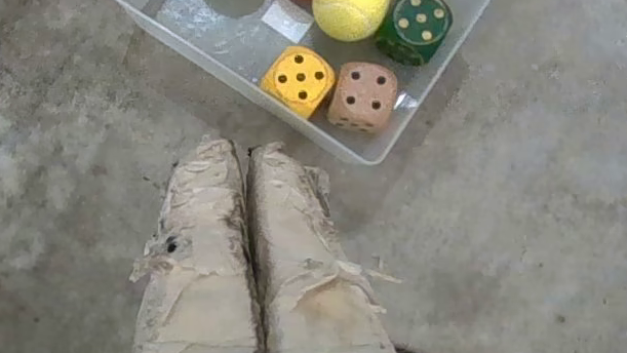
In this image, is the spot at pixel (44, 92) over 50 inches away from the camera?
no
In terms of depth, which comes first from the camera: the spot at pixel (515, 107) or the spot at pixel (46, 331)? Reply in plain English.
The spot at pixel (46, 331), I think.
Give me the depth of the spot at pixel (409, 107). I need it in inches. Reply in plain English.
It's about 22.3 inches away.
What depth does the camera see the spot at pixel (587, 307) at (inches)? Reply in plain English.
Around 24.2 inches.
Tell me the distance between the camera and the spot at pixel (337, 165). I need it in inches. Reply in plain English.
Its depth is about 23.6 inches.
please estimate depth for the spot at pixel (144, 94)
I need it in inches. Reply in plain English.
22.9 inches or so.
